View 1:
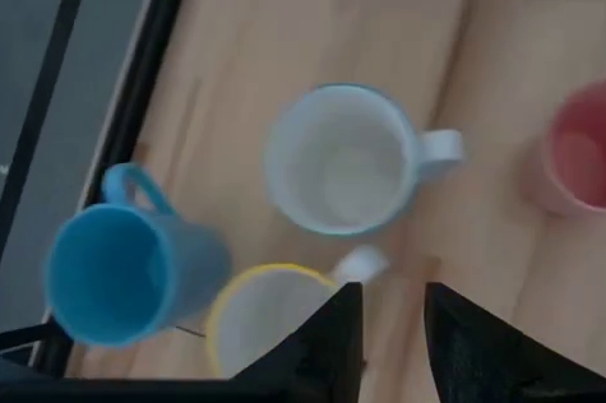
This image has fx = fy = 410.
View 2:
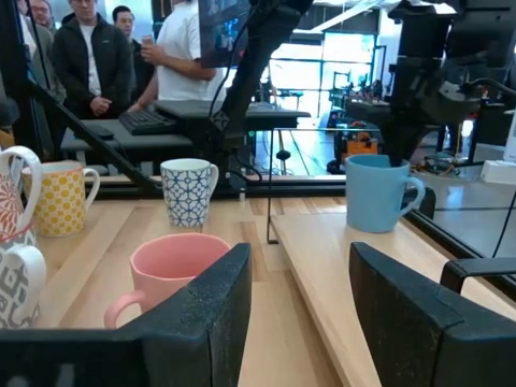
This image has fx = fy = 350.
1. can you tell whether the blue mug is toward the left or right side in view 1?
left
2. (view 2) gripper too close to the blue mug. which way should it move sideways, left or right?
left
